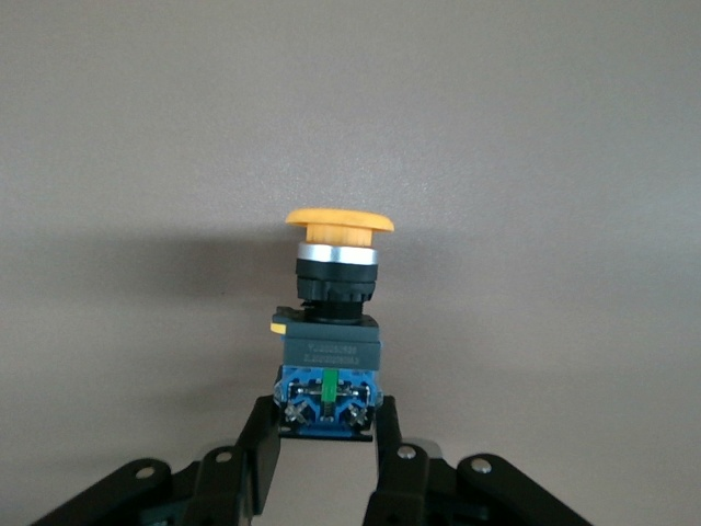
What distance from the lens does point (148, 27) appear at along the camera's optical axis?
179 mm

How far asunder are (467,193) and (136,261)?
0.504ft

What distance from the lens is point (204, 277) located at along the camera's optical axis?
19.1 centimetres

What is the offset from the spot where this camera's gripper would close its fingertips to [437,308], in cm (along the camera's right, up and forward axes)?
(5.1, 3.9, 3.9)

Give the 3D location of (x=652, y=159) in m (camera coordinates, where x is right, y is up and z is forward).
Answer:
(0.148, 0.052, 0.208)

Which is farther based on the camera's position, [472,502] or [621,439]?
[621,439]

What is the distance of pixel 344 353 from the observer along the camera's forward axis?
0.138 m

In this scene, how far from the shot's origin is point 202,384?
194 mm

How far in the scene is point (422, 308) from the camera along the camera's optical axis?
20.2 cm

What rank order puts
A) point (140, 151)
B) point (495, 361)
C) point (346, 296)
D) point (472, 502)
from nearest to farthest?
point (472, 502)
point (346, 296)
point (140, 151)
point (495, 361)

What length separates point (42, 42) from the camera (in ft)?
0.575

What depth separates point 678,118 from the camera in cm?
20.7

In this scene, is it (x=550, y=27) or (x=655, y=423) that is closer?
(x=550, y=27)

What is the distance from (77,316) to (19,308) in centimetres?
2.4

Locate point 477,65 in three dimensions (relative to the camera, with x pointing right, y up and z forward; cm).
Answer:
(5.7, 9.2, 19.5)

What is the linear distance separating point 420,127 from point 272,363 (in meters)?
0.129

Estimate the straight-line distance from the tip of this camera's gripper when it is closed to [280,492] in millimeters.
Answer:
68

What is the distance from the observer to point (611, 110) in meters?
0.203

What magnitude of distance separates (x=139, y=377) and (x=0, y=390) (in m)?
0.059

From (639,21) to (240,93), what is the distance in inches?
7.54

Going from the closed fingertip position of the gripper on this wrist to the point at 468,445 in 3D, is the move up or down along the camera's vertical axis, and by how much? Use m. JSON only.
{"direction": "down", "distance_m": 0.031}

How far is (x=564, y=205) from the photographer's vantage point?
0.673 ft

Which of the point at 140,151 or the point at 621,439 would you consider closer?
the point at 140,151

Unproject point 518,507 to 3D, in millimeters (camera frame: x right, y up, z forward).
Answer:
(36, -54, 92)

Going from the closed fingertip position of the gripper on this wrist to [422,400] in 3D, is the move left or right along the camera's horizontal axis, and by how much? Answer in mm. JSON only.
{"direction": "right", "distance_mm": 44}

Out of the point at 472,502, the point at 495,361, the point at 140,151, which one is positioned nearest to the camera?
the point at 472,502

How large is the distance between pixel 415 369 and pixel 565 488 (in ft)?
0.344
